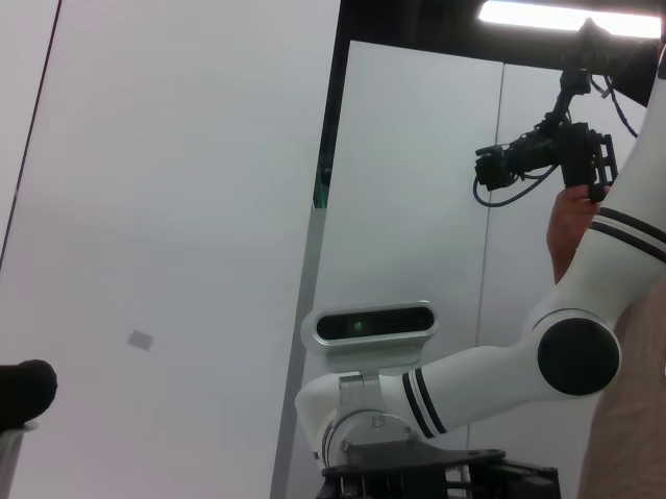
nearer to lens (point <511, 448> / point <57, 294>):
point <57, 294>
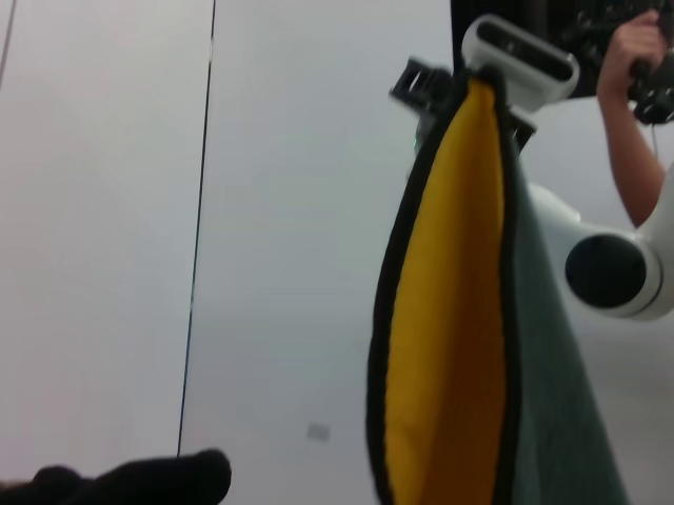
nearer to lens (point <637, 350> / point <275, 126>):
point <275, 126>
